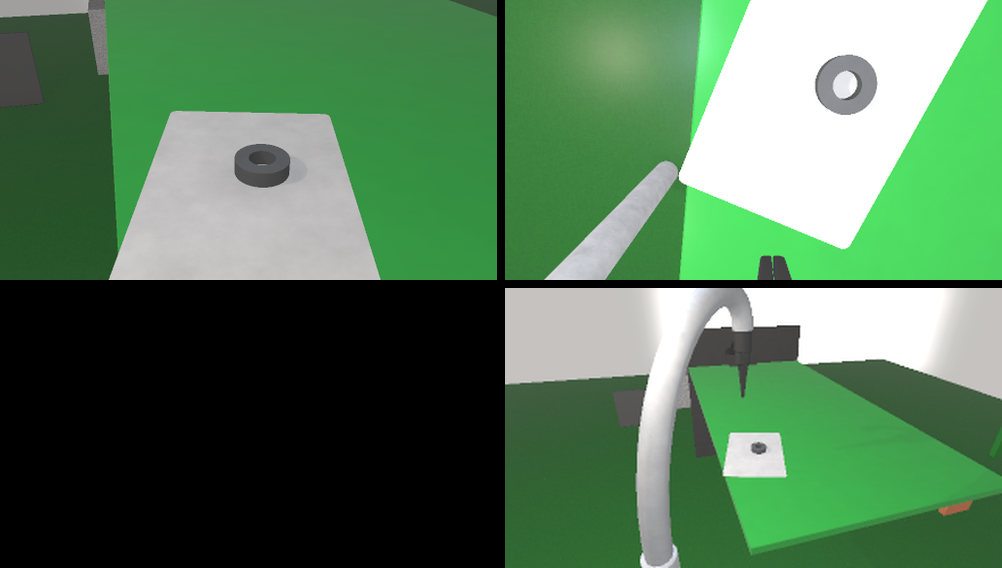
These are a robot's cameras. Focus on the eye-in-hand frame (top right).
Of the spot at pixel (606,261) and the spot at pixel (816,147), the one nearer the lens is the spot at pixel (816,147).
The estimated depth of the spot at pixel (863,199) from the camera is 43 cm.
Seen from the camera, the spot at pixel (705,208) lies at a depth of 43 cm.
